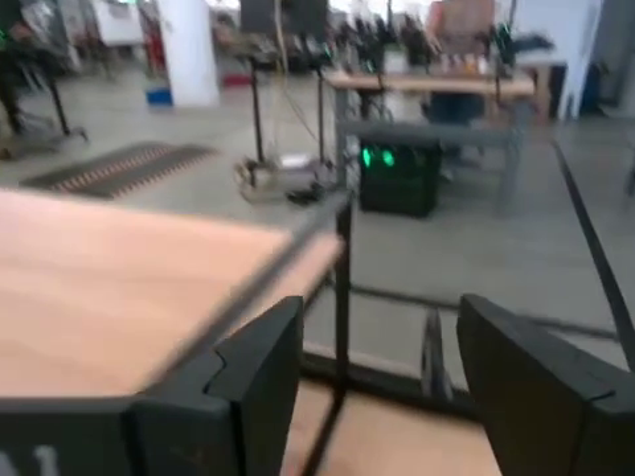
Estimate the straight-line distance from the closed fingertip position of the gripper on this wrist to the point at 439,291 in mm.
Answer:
1929

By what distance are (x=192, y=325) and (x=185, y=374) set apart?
0.159 meters

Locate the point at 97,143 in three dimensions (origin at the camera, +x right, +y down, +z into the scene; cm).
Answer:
(-202.2, -87.0, 408.0)

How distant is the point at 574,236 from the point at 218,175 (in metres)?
2.489

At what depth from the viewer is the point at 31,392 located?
18.2 centimetres

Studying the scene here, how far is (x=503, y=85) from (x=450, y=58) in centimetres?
46.8

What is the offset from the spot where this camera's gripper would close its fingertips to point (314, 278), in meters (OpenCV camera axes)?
(-0.019, 0.004, 0.150)

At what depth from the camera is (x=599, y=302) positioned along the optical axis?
182.8cm

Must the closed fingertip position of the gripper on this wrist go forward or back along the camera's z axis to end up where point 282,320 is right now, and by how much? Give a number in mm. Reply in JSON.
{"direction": "back", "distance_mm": 21}

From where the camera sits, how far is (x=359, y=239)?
2.459 metres

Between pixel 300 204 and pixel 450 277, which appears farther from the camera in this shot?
pixel 300 204

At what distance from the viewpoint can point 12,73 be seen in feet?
11.884

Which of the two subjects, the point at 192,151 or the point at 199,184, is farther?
the point at 192,151

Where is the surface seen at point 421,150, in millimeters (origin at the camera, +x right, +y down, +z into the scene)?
(632, -532, 2577)

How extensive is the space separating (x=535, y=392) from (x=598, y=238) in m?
2.821

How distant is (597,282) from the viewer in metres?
1.973

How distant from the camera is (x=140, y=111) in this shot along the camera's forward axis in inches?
194.03

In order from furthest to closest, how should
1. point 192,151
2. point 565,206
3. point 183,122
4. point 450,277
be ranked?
point 183,122, point 192,151, point 565,206, point 450,277

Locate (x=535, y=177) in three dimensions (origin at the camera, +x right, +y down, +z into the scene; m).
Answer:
(1.741, -0.482, 3.332)

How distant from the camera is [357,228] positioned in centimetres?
259.2

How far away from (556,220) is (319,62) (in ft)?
5.965

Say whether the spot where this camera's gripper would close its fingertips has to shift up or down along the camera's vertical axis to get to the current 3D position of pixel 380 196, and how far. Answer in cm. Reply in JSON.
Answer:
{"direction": "up", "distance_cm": 28.8}

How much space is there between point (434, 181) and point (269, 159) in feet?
4.181

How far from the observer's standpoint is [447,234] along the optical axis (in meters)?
2.481

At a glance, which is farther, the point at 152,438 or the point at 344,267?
the point at 344,267

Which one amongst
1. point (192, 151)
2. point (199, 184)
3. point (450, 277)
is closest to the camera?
point (450, 277)

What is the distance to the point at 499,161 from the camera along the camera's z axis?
3655 mm
